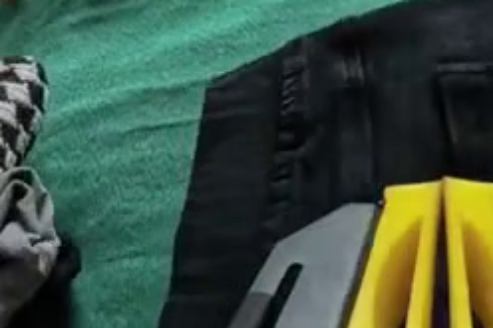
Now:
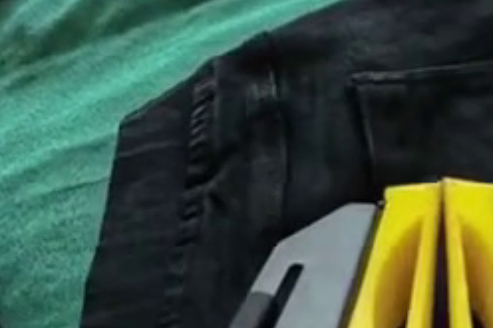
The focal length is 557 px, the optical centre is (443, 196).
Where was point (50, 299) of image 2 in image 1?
[128, 229]
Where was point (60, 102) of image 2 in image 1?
[132, 45]
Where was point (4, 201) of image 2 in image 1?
[76, 134]
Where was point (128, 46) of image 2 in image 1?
out of view
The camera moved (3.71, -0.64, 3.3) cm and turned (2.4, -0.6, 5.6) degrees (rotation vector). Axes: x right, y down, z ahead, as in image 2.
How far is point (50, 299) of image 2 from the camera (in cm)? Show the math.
Same point in image 1: (128, 229)
Lens distortion: too large to triangulate
Estimated depth ≈ 24.5 cm
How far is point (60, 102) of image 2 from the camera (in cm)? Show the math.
Same point in image 1: (132, 45)
Lens distortion: too large to triangulate
Estimated depth ≈ 34.0 cm
